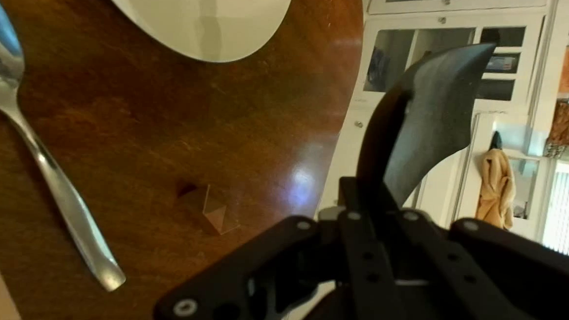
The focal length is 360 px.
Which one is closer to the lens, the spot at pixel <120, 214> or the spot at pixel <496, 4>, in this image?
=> spot at pixel <120, 214>
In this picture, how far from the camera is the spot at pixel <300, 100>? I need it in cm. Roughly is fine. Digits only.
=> 43
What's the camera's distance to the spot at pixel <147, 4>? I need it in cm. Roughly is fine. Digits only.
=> 24
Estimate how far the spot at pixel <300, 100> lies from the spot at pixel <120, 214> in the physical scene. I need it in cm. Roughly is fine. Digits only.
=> 24
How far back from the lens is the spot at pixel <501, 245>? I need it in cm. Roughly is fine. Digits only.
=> 11
